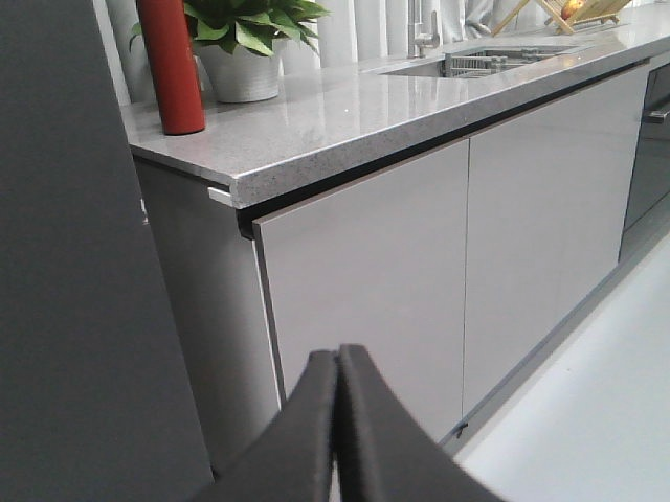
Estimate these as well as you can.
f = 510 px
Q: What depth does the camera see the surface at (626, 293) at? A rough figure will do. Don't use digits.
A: One hundred ninety-one centimetres.
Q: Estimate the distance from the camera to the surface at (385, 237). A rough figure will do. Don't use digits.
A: Eighty-six centimetres.
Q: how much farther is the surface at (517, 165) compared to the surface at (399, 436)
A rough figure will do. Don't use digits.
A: One hundred seven centimetres.
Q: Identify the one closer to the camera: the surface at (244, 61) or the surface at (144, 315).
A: The surface at (144, 315).
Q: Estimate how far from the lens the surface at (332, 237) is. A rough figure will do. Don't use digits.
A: Seventy-eight centimetres.
